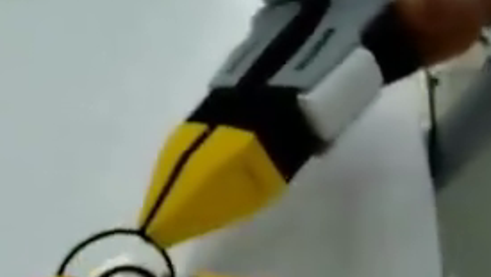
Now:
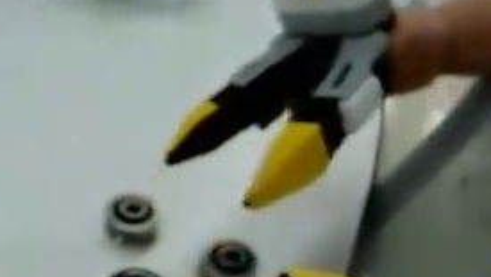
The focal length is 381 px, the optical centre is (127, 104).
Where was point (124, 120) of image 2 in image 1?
[70, 106]
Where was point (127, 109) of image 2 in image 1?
[72, 86]
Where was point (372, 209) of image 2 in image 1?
[429, 166]
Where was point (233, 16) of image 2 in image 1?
out of view
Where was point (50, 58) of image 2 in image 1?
out of view
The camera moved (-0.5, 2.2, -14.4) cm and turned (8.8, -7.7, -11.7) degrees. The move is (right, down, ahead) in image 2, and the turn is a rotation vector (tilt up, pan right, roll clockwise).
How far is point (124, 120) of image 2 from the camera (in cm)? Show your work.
In image 1: (70, 106)
Lens distortion: small
With the camera's turn undone = (70, 106) rotated by (-8.8, 7.7, 11.7) degrees = (116, 158)
Shift in y = 158 - 120 = 38 px
Pixels from centre = 158 - 104 = 54 px
Depth = (focal length * move down - pixels from centre * move ahead) / shift = (381 * 2.2 - 54 * (-14.4)) / 38 = (838.2 - (-777.6)) / 38 = 1615.8 / 38 = 42.5 cm
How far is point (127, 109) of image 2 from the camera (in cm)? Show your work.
In image 1: (72, 86)
Lens distortion: small
With the camera's turn undone = (72, 86) rotated by (-8.8, 7.7, 11.7) degrees = (122, 139)
Shift in y = 139 - 109 = 30 px
Pixels from centre = 139 - 104 = 35 px
Depth = (focal length * move down - pixels from centre * move ahead) / shift = (381 * 2.2 - 35 * (-14.4)) / 30 = (838.2 - (-504)) / 30 = 1342.2 / 30 = 44.7 cm
